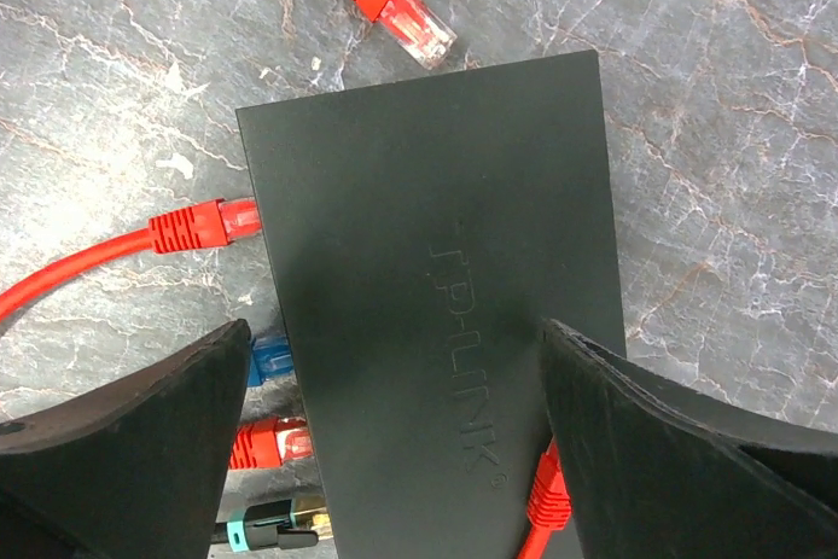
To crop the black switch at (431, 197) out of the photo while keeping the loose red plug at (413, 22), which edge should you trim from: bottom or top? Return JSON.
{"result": "bottom"}
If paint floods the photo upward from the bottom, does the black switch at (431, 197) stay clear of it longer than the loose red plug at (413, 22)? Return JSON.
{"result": "no"}
